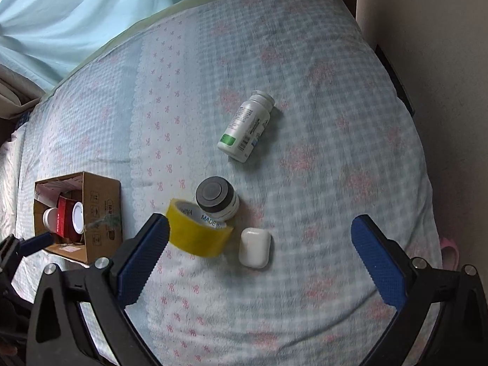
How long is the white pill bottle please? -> 110 mm.
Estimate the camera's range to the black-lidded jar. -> 280 mm.
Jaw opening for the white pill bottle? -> 49 mm.
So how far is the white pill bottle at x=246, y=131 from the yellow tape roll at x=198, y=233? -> 153 mm.
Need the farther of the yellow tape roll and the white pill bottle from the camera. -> The white pill bottle.
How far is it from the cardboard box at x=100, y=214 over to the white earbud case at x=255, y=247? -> 293 mm.
